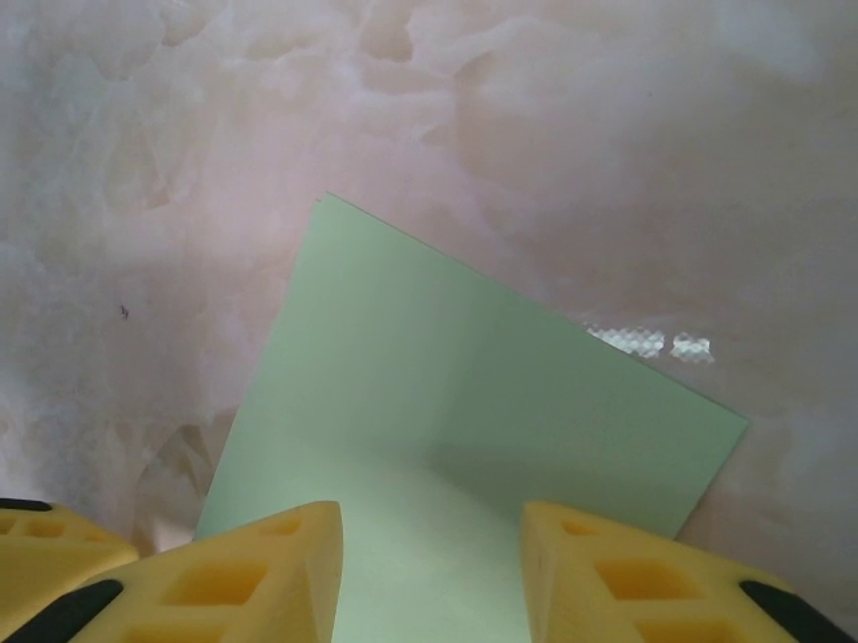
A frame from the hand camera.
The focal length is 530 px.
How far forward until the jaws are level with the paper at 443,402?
2.1 centimetres
